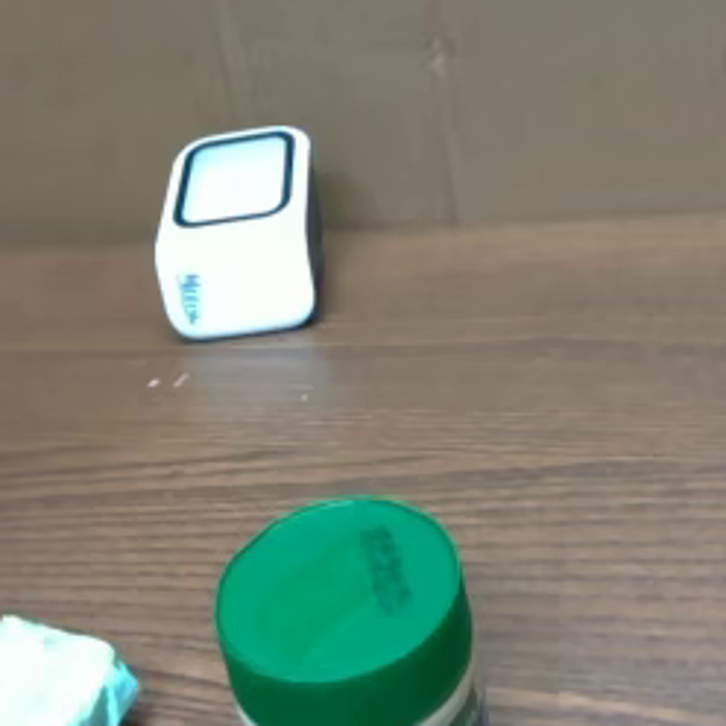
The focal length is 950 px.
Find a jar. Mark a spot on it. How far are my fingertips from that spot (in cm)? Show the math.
Where the fingertips would meet: at (361, 622), depth ≈ 9.5 cm
Jar: at (343, 601), depth ≈ 24.0 cm
Forward = object depth − fingertip depth = 24.0 − 9.5 = 14.5 cm
Right of the fingertips ≈ -0.5 cm
Down from the fingertips ≈ 4.8 cm
Distance = √(forward² + right² + down²) = √(14.5² + (-0.5)² + 4.8²) = 15.3 cm
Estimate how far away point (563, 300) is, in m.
0.530
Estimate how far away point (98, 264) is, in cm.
70.3
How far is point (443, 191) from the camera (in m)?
0.646
